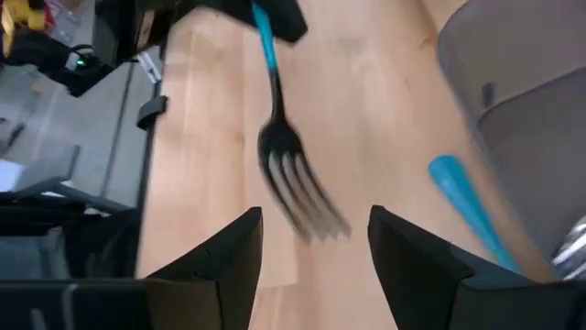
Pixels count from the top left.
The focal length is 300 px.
So if I just push forward from here, do I pass within 4 centimeters of the thin teal handle at (261, 17)? Nope.
So if I just push forward from here, do I pass within 4 centimeters of the blue handle at (446, 168)? Nope.
what is distance of the thin teal handle at (261, 17) to the camera
Give it in centimetres. That's 14.3 centimeters.
